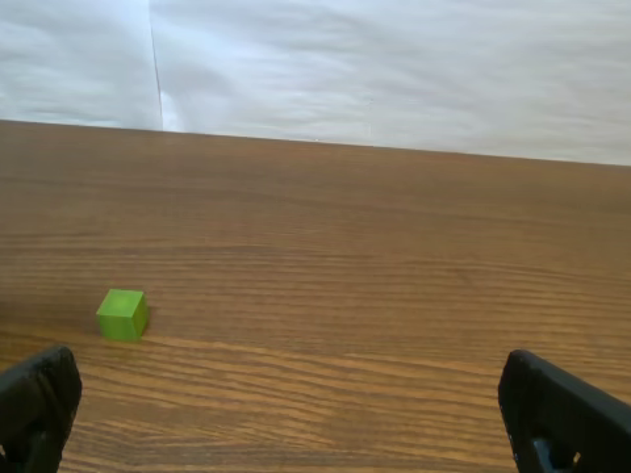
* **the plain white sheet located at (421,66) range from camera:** 57.1 cm
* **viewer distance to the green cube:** 31.0 cm
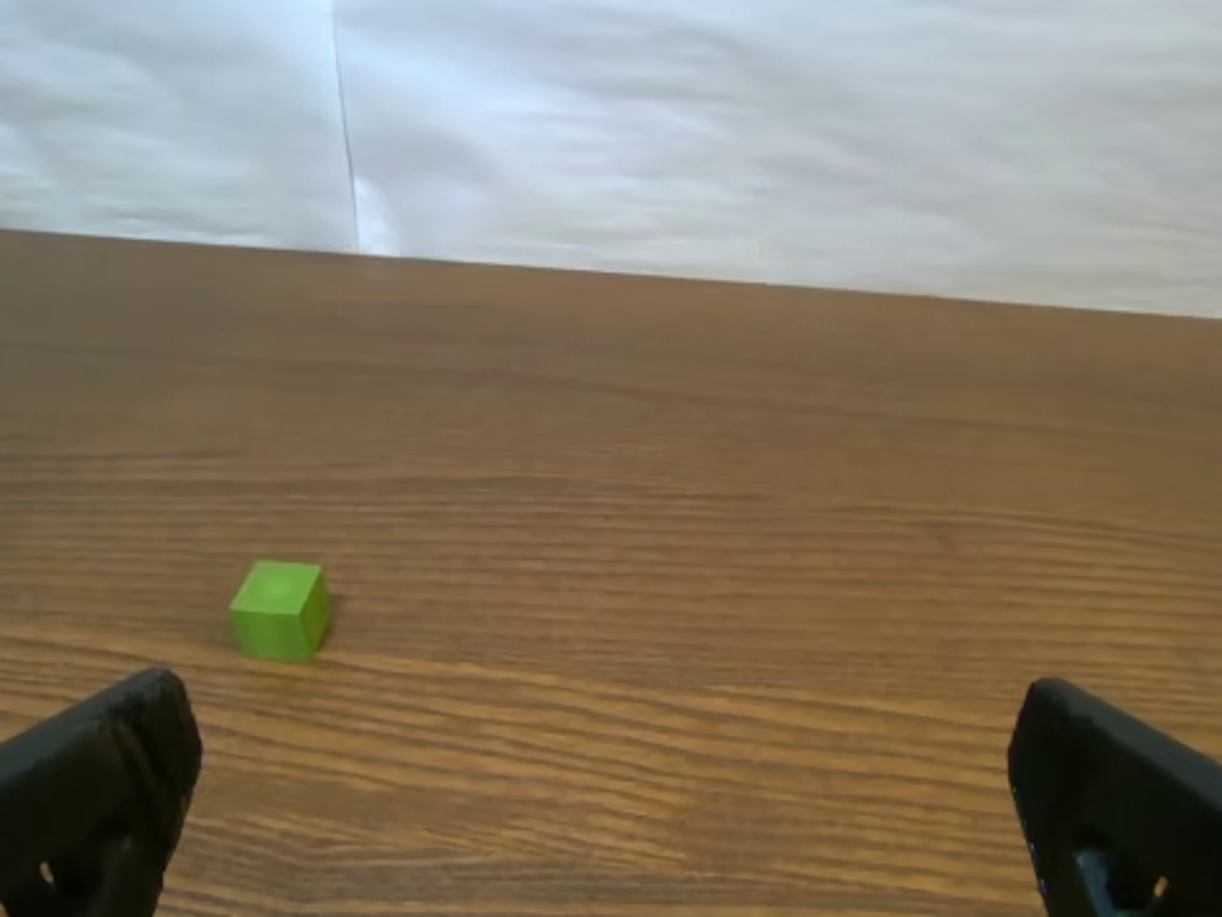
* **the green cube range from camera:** 31.0 cm
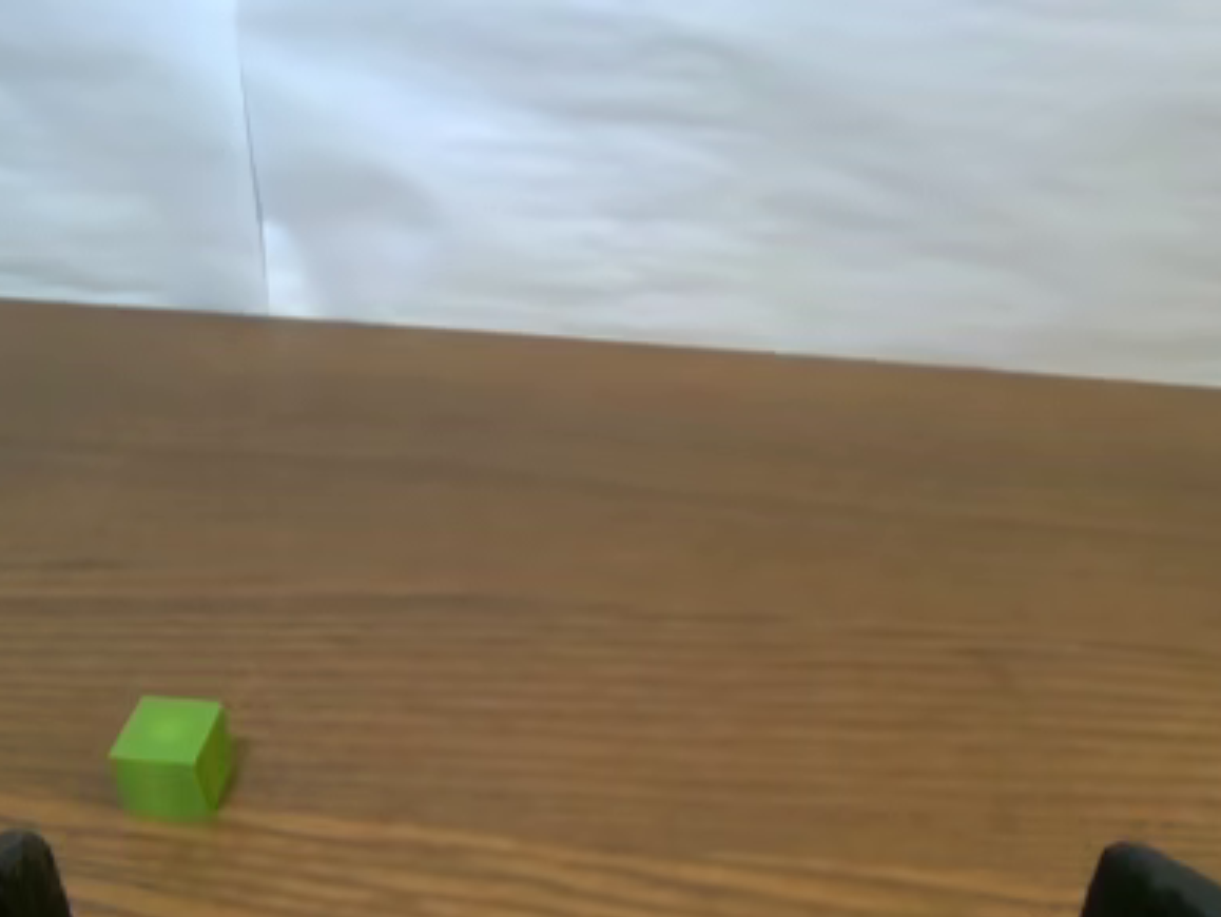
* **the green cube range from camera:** 31.0 cm
